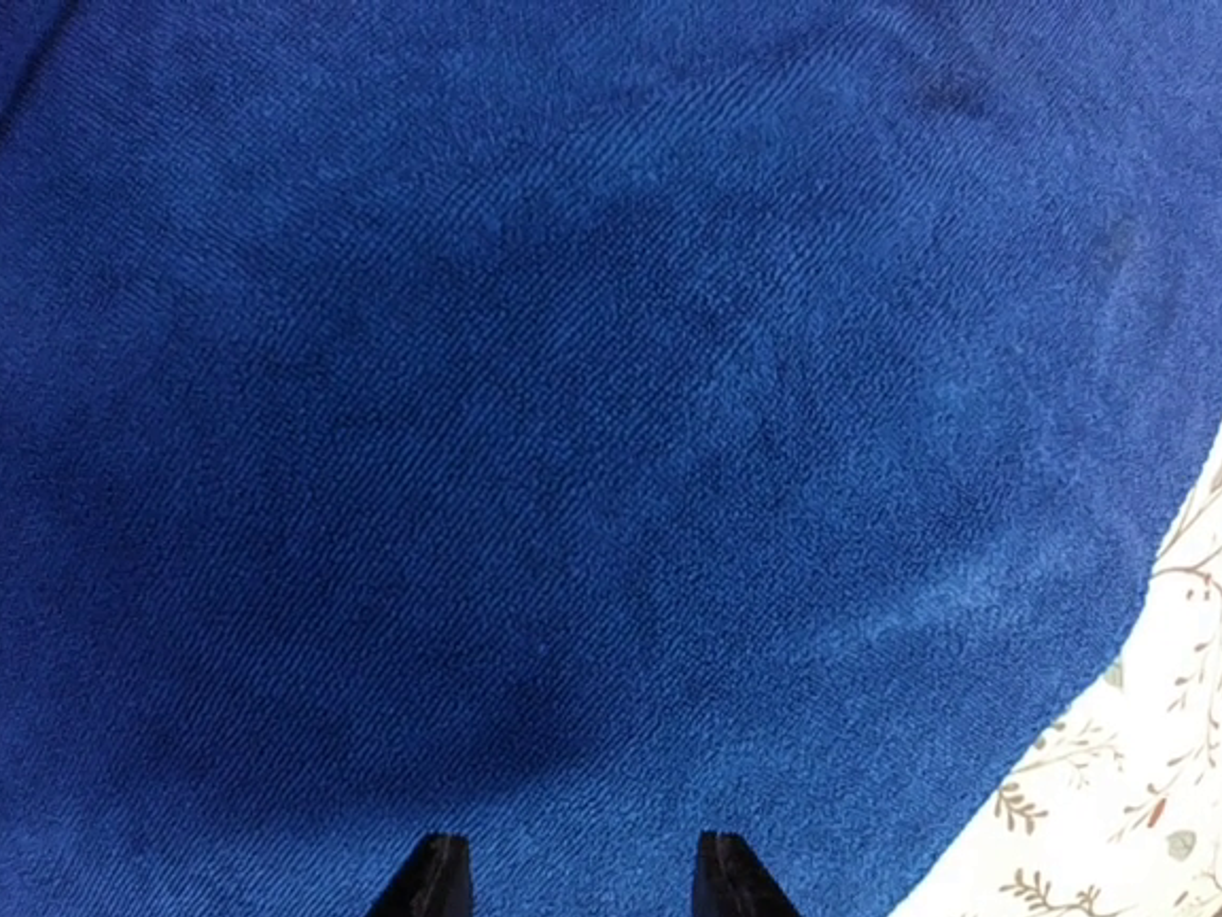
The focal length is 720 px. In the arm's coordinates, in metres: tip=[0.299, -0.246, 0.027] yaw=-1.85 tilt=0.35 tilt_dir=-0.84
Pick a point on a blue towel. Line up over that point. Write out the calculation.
Blue towel: at (571, 434)
Where the gripper would land: (558, 786)
Offset right in the picture ≈ 0.003 m
Offset up in the picture ≈ 0.059 m
Picture right, in the arm's axes = (cos(yaw), sin(yaw)) = (cos(-1.85), sin(-1.85)) = (-0.276, -0.961)
Picture up, in the arm's axes = (-sin(yaw), cos(yaw)) = (0.961, -0.276)
Move = offset right * picture right + offset up * picture up = 0.003 * (-0.276, -0.961) + 0.059 * (0.961, -0.276) = (0.056, -0.019) m
Goal = tip + move = (0.299, -0.246) + (0.056, -0.019) = (0.355, -0.265) m
Length of the move = sqrt(0.056^2 + (-0.019)^2) = 0.059 m
Lined up to begin with (within 0.02 m)? 0.059 >= 0.02, so no
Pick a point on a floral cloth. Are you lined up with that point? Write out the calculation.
Floral cloth: at (1119, 837)
Where the gripper would land: (558, 786)
Offset right in the picture ≈ 0.163 m
Offset up in the picture ≈ -0.055 m
Picture right, in the arm's axes = (cos(yaw), sin(yaw)) = (cos(-1.85), sin(-1.85)) = (-0.276, -0.961)
Picture up, in the arm's axes = (-sin(yaw), cos(yaw)) = (0.961, -0.276)
Move = offset right * picture right + offset up * picture up = 0.163 * (-0.276, -0.961) + (-0.055) * (0.961, -0.276) = (-0.098, -0.141) m
Goal = tip + move = (0.299, -0.246) + (-0.098, -0.141) = (0.201, -0.387) m
Length of the move = sqrt((-0.098)^2 + (-0.141)^2) = 0.172 m
Lined up (within 0.02 m)? 0.172 >= 0.02, so no
